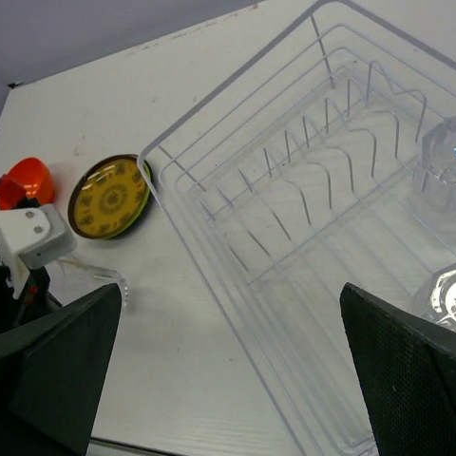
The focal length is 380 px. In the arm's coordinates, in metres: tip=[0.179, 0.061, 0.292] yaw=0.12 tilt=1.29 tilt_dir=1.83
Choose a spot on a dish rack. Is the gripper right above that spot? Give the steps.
Dish rack: pixel (233, 285)
Spot straight below the gripper: (345, 343)
Offset right in the picture ≈ -0.130 m
Offset up in the picture ≈ 0.076 m
Picture right, in the arm's axes = (cos(yaw), sin(yaw)) = (cos(0.12), sin(0.12)) = (0.993, 0.120)
Picture up, in the arm's axes = (-sin(yaw), cos(yaw)) = (-0.120, 0.993)
Move = offset right × picture right + offset up × picture up = -0.130 × (0.993, 0.120) + 0.076 × (-0.120, 0.993) = (-0.138, 0.060) m
Goal = tip + move = (0.179, 0.061) + (-0.138, 0.060) = (0.041, 0.121) m
Distance to move = √((-0.138)² + 0.060²) = 0.150 m
Lined up (within 0.02 m)? 0.150 ≥ 0.02, so no
